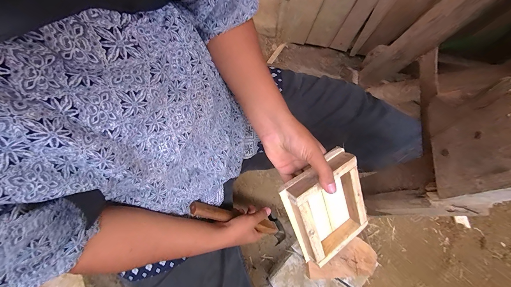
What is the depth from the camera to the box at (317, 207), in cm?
37.3
